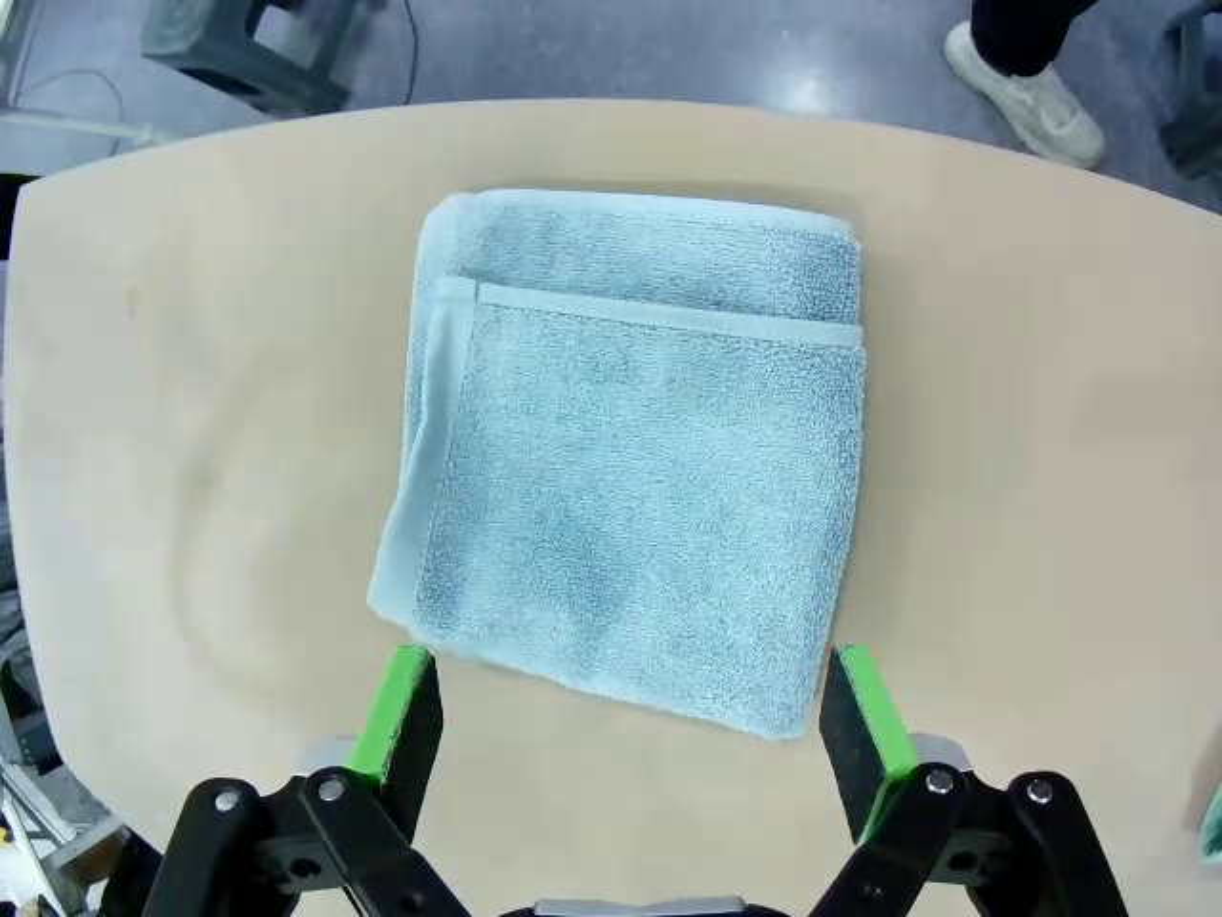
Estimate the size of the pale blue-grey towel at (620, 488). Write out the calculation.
True span ≈ 19.4 cm
Edge pixels: (592, 692), (661, 198)
Apparent span = sqrt((661 - 592)^2 + (692 - 198)^2) = 499 px
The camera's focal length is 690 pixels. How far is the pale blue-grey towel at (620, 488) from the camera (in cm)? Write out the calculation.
Distance from the camera = focal length * true span / apparent span = 690 * 19.4 / 499 = 26.8 cm
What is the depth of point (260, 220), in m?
0.312
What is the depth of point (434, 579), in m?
0.286
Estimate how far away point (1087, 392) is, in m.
0.206
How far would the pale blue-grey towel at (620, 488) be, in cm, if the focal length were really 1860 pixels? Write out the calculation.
Distance from the camera = focal length * true span / apparent span = 1860 * 19.4 / 499 = 72.3 cm
